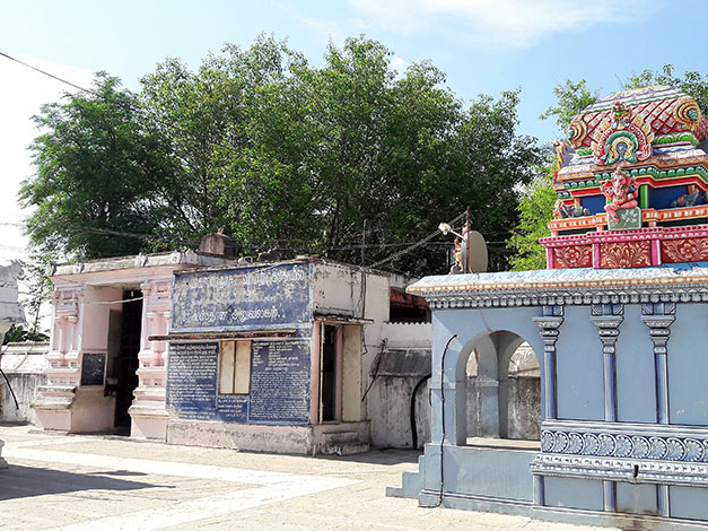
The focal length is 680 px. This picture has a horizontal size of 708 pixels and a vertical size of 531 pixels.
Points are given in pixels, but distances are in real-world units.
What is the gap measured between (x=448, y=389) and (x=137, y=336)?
14.5 meters

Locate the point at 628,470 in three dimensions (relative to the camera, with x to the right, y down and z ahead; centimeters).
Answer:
(305, 228, 739)

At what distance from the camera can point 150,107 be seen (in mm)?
29464

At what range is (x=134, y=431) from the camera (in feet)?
59.5

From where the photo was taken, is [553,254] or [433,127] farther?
[433,127]

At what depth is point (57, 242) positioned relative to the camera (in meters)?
28.2

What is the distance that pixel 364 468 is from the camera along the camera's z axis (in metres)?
13.0

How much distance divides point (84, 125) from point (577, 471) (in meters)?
25.1

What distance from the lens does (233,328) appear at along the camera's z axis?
16460 mm

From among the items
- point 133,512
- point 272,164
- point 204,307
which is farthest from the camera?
point 272,164

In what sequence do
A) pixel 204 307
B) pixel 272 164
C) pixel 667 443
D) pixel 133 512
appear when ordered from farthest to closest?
pixel 272 164 > pixel 204 307 > pixel 133 512 > pixel 667 443

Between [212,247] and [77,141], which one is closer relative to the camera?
[212,247]

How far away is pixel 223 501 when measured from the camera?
31.4 ft

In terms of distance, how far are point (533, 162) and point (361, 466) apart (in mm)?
19264

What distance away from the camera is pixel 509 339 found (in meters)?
10.8

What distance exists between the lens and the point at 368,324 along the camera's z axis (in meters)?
16.6

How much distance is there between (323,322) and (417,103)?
14.4m

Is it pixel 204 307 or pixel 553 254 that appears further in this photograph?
pixel 204 307

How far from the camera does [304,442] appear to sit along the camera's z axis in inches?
583

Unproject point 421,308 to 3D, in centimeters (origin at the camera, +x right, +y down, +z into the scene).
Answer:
(203, 130, 2021)

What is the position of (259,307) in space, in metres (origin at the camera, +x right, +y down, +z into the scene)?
(-2.23, 1.00, 16.11)

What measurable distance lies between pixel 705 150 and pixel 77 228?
24.0 m

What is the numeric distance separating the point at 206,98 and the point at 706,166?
76.2 ft
